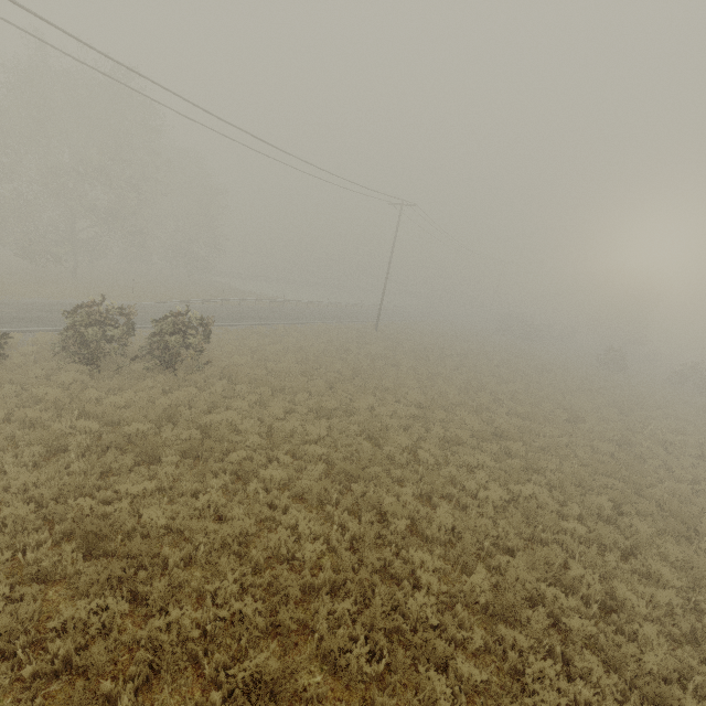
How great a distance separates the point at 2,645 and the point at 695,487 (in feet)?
61.6

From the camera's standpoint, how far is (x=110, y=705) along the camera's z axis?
4.38 meters

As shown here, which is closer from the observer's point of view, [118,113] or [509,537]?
[509,537]

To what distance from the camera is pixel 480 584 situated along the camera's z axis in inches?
264

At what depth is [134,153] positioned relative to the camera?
107ft

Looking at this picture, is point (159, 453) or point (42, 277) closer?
point (159, 453)

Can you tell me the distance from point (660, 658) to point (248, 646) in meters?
6.66

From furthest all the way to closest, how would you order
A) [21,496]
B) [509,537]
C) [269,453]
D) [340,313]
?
[340,313] > [269,453] > [509,537] > [21,496]

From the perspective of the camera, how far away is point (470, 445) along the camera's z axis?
13172 mm

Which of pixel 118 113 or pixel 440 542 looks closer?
pixel 440 542

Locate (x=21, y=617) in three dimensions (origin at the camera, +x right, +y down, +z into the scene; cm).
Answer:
(-443, 353, 472)

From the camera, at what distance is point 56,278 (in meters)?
30.8

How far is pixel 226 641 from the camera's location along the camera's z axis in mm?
5289

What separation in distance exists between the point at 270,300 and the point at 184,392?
26801mm

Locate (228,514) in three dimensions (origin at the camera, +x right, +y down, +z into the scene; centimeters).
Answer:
(-267, 347, 759)

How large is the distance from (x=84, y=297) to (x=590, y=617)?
3281 centimetres

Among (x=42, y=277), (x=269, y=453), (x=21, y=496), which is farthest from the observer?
(x=42, y=277)

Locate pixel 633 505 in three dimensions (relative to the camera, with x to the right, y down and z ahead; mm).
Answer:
(8512, 4632, 10703)

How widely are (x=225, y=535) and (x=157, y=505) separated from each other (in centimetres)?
192

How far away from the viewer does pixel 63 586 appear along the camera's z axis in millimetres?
5297

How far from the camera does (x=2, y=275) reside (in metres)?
27.6

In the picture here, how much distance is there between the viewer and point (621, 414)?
21.6 meters

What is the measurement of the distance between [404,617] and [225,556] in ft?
11.1
